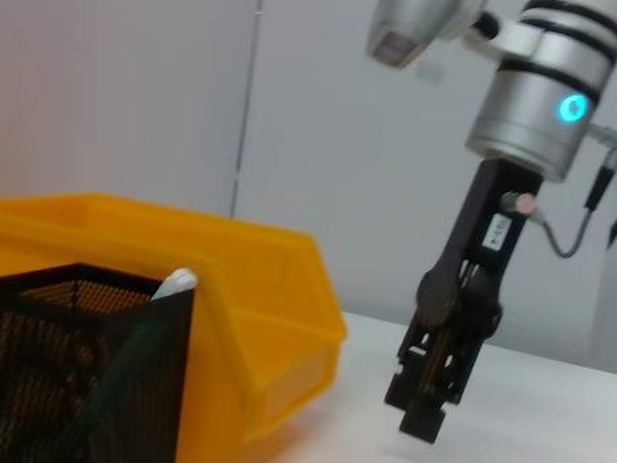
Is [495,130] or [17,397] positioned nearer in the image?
[17,397]

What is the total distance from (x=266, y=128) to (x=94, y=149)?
260mm

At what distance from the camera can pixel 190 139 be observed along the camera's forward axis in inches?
31.72

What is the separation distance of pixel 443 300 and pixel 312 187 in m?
0.432

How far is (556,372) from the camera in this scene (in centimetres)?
72.9

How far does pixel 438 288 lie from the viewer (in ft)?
1.565

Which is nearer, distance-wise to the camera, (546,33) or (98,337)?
(98,337)

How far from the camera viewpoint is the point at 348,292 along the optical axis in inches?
34.91

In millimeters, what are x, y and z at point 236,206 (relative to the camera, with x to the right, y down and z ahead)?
(-81, -29, 912)

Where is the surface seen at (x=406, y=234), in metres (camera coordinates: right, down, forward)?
(0.105, 0.003, 0.863)

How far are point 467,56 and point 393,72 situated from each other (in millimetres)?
78

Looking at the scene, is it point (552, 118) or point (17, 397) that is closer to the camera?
point (17, 397)

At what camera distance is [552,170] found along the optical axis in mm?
475

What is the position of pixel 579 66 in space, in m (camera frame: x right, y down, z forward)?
(0.159, -0.097, 0.473)

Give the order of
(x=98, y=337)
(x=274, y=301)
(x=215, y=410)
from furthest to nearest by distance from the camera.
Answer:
1. (x=274, y=301)
2. (x=215, y=410)
3. (x=98, y=337)

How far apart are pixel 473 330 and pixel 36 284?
243 millimetres

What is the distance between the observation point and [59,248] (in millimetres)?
458

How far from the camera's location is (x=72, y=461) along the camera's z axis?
347 millimetres

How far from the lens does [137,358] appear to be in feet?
1.187

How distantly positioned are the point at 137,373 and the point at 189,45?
1.553ft

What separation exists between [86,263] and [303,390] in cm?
14.8

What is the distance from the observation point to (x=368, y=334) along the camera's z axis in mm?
777

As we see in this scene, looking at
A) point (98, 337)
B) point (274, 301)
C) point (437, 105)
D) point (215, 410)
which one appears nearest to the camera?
point (98, 337)
